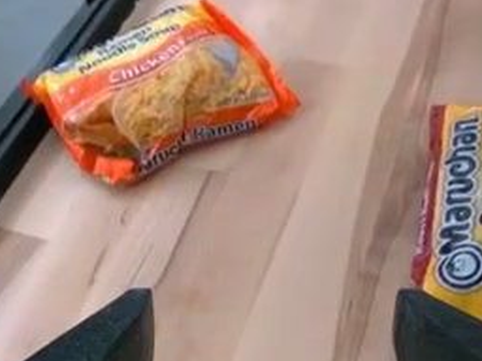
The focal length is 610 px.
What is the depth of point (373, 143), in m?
0.335
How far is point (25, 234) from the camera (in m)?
0.359
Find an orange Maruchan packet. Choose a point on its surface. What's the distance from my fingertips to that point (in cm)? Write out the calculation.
Where the fingertips would meet: pixel (276, 315), depth ≈ 11.0 cm
Orange Maruchan packet: pixel (174, 87), depth ≈ 34.9 cm
Forward = object depth - fingertip depth = 34.9 - 11.0 = 23.9 cm
Right of the fingertips ≈ -3.6 cm
Down from the fingertips ≈ -8.9 cm
Straight-line distance = √(forward² + right² + down²) = √(23.9² + (-3.6)² + (-8.9)²) = 25.8 cm
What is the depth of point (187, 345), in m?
0.291
